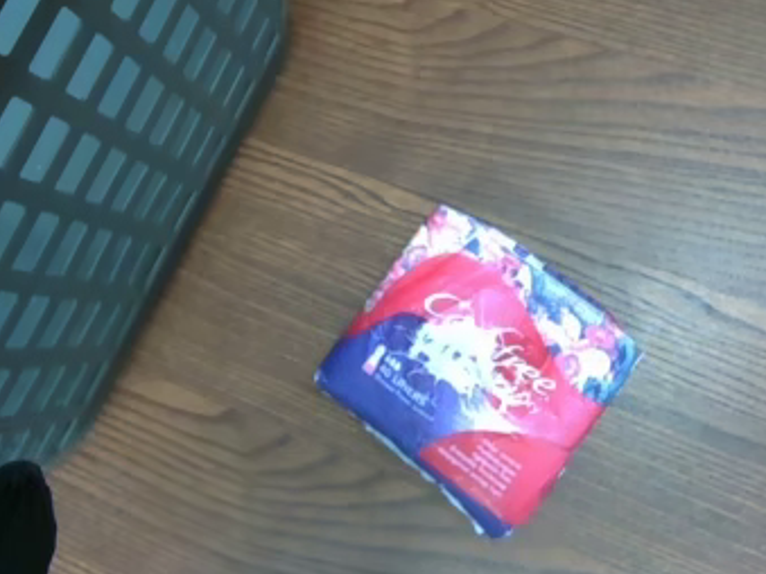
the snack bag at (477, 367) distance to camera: 14.5 in
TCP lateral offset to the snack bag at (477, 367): 1.1 in to the right
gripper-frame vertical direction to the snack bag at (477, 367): down
